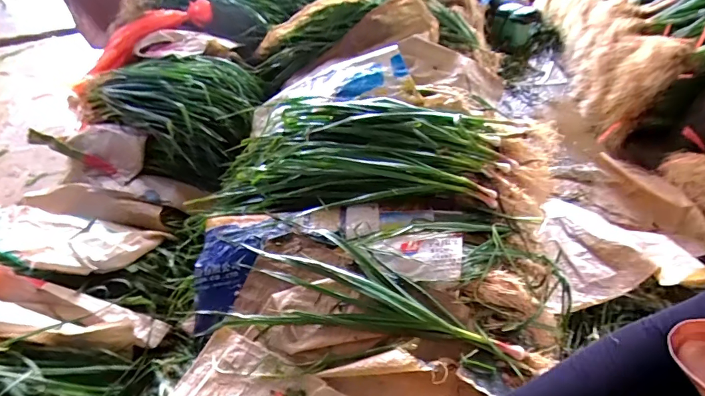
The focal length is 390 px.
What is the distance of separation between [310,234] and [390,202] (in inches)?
6.64

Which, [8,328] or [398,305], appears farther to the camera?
[8,328]

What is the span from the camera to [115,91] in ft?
3.934

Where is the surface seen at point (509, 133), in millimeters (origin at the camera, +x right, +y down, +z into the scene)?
(361, -149, 906)

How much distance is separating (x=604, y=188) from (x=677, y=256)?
541 mm

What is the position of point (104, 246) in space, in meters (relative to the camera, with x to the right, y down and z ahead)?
(-0.571, 0.113, 0.906)

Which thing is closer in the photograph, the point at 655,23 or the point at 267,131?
the point at 267,131

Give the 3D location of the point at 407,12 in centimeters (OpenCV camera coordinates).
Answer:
(18.0, -61.0, 129.0)

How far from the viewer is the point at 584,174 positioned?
185.8cm

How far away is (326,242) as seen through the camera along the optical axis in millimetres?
725

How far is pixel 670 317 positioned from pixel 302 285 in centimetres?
50.5

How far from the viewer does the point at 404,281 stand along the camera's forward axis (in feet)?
2.133

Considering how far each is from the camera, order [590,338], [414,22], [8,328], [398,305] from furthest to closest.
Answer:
1. [414,22]
2. [590,338]
3. [8,328]
4. [398,305]

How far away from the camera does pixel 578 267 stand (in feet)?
4.139

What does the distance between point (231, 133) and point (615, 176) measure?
1696 millimetres

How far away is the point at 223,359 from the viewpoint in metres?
0.663

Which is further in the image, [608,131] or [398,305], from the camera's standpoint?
[608,131]

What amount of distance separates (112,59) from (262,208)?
1.052 m

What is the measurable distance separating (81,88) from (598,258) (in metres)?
1.768

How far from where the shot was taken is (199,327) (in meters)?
0.747

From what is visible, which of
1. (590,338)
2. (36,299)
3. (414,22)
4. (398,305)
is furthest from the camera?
(414,22)

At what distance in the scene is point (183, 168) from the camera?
1.130m

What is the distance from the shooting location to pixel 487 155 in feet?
2.763
